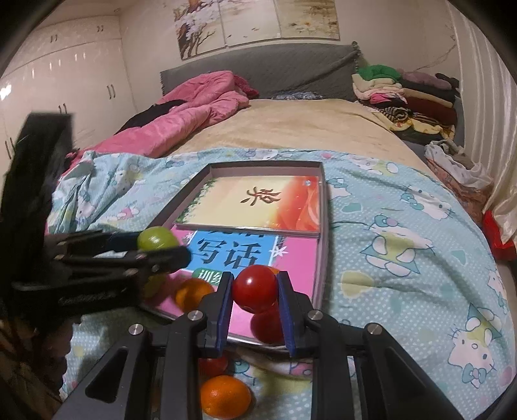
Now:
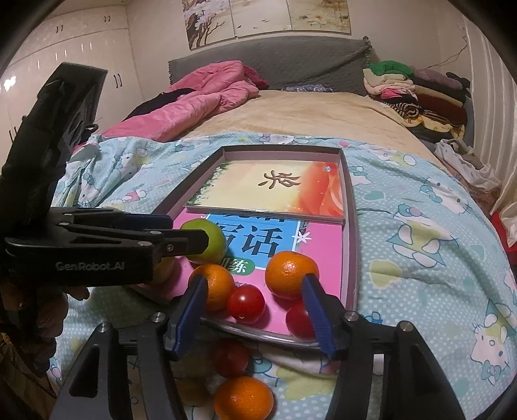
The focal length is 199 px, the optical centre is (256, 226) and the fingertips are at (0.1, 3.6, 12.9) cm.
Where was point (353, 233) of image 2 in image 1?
[324, 246]
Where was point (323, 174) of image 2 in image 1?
[303, 188]
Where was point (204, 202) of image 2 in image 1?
[191, 219]
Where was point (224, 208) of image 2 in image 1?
[209, 225]
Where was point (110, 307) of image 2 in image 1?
[112, 323]
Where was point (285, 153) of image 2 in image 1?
[268, 168]
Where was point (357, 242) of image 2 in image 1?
[329, 255]
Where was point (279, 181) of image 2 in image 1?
[261, 198]
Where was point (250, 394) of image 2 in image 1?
[228, 390]
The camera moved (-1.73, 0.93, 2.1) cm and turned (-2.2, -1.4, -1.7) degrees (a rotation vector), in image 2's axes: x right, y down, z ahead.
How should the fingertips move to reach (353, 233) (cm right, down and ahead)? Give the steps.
Same point in image 1: (324, 246)
Lens distortion: too large to triangulate
Estimated depth ≈ 16.6 cm
Right of the camera ≈ 8.8 cm
Down from the camera ≈ 0.6 cm
Offset = (right, down, depth) - fingertips = (8.8, 0.6, 16.6) - (0.1, 3.6, 12.9) = (8.7, -3.0, 3.7) cm
Between the fingers? no
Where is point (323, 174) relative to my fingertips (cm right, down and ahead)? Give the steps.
Same point in image 1: (303, 188)
Lens distortion: too large to triangulate
Estimated depth ≈ 27.2 cm
Right of the camera ≈ 9.8 cm
Down from the camera ≈ -7.6 cm
Offset = (right, down, depth) - fingertips = (9.8, -7.6, 27.2) - (0.1, 3.6, 12.9) = (9.7, -11.2, 14.3) cm
Between the fingers? no
